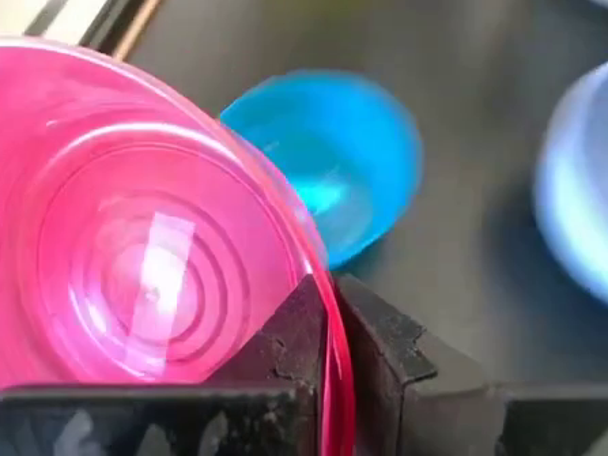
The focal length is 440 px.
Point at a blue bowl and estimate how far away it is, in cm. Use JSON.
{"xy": [323, 121], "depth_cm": 28.0}
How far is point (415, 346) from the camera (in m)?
0.068
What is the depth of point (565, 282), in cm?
25.1
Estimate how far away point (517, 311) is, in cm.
24.7
